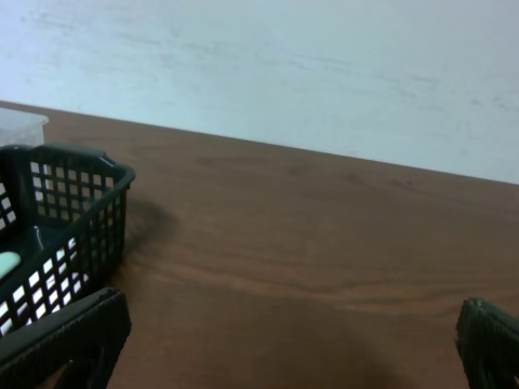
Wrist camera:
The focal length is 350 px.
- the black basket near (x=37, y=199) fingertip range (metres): 0.355
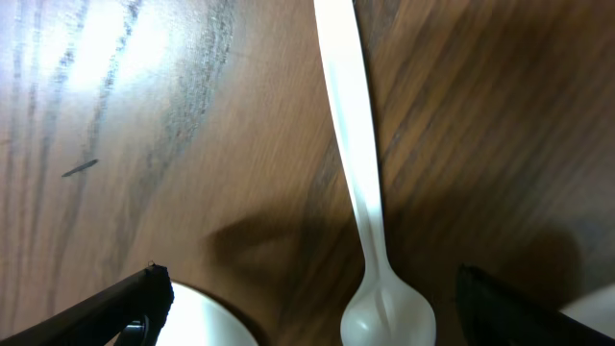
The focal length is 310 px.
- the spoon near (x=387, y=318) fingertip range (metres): 0.049
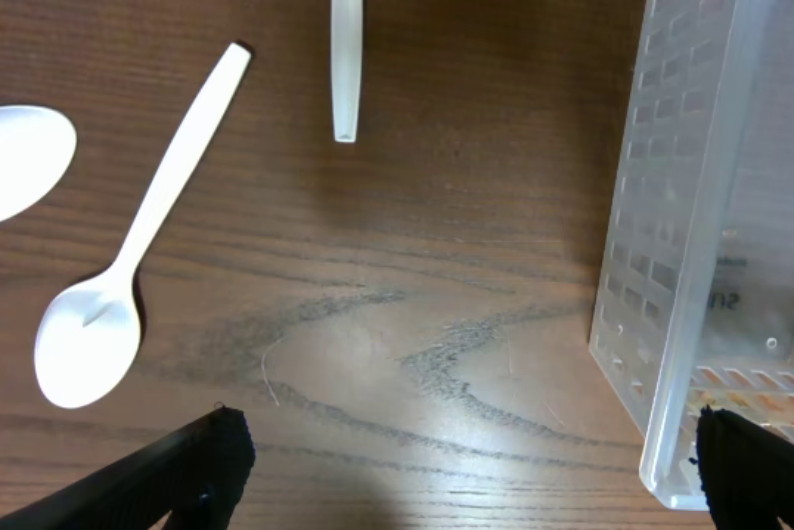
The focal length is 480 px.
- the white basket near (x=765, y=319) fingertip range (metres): 0.191
